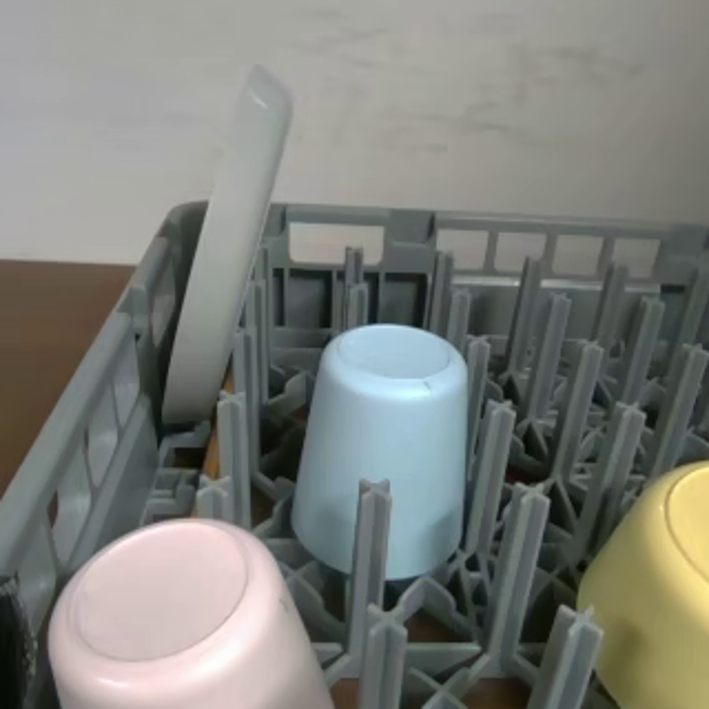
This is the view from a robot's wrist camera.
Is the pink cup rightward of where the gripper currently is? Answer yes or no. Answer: no
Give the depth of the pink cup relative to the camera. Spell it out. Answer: one hundred sixty-two millimetres
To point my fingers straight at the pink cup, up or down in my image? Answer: down
